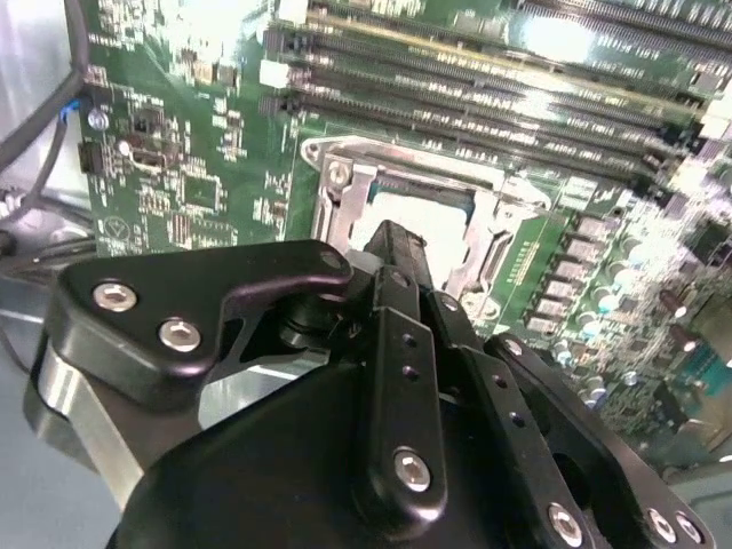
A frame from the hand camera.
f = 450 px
- Which one is farther, camera-wise: the surface at 65,228 or the surface at 268,48?
- That would be the surface at 65,228.
- How far apart, point to point, are the surface at 268,48 and the surface at 332,181? Report lengths in m.
- roughly 0.055 m
- Find out if the surface at 211,251 is farther than 0.04 m from the camera
- yes
- Is the camera closer to the surface at 331,332 than to the surface at 332,181?
- yes
- At what distance from the camera does the surface at 626,141 appear? Report lengths in m.
- Its depth is about 0.167 m.
- how far away is the surface at 120,127 from the camera in this shot
Report lengths in m.
- About 0.185 m.
- Find the real distance, not the image one, between the surface at 211,251 and the surface at 331,332. Report lengths in m.
- Best guess: 0.035 m.
